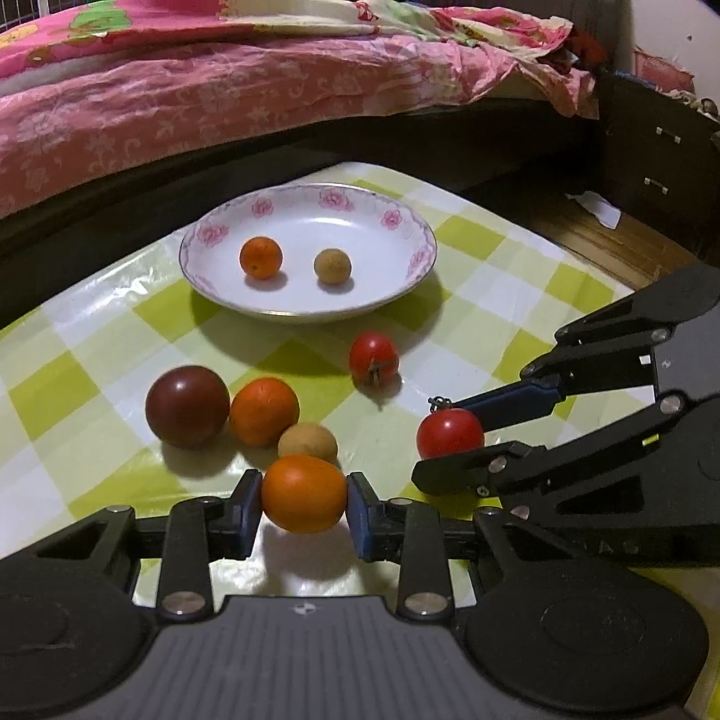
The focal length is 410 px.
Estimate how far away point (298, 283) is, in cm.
28.2
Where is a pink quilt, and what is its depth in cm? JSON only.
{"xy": [134, 111], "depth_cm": 26.5}
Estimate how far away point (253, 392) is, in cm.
18.9
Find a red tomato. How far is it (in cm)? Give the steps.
Position in the image: (374, 358)
Edge pixels: (348, 359), (398, 364)
Size in the image = sqrt((398 - 348)^2 + (364 - 359)^2) = 50 px
Actual size ≈ 2.7 cm
Depth = focal length * actual size / size in the image = 410 * 2.7 / 50 = 22.1 cm
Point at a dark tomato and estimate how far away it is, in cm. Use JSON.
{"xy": [186, 406], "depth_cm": 18.2}
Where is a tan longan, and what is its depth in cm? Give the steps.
Position in the image: (332, 266)
Edge pixels: (313, 267), (351, 267)
Size in the image = 351 - 313 = 38 px
Actual size ≈ 2.6 cm
Depth = focal length * actual size / size in the image = 410 * 2.6 / 38 = 28.1 cm
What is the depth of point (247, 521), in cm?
11.3
